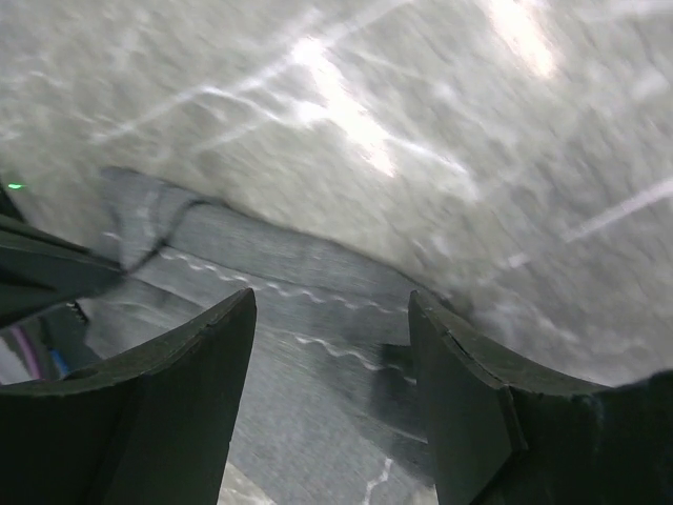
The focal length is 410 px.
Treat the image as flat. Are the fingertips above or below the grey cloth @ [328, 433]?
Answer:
The fingertips appear above the grey cloth @ [328, 433] in the image.
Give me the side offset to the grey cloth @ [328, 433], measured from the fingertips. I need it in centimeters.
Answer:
My estimate is 0.5 cm to the left.
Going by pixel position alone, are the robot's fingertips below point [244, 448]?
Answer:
No.
